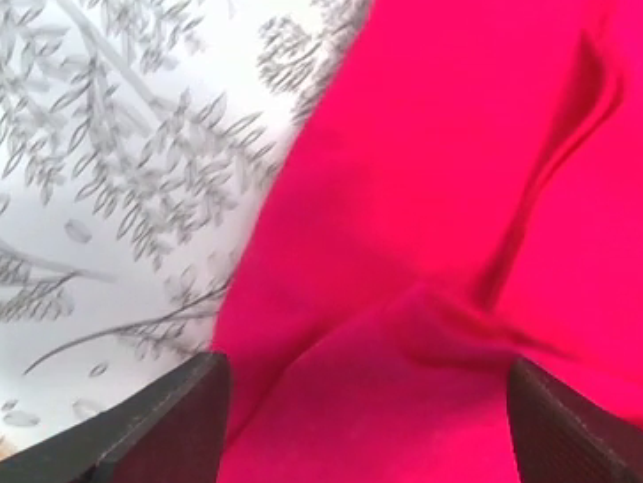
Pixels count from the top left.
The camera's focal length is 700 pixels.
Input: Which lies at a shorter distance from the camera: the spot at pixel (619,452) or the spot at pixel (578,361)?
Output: The spot at pixel (619,452).
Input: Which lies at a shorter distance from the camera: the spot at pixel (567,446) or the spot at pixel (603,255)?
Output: The spot at pixel (567,446).
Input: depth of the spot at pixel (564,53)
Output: Around 16.3 centimetres.
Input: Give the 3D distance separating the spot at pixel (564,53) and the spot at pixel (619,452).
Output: Around 10.6 centimetres.
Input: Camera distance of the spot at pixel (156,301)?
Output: Around 16.8 centimetres.
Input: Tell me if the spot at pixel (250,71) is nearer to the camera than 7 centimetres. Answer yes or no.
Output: No.
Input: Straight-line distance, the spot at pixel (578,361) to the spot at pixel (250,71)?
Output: Around 11.0 centimetres.
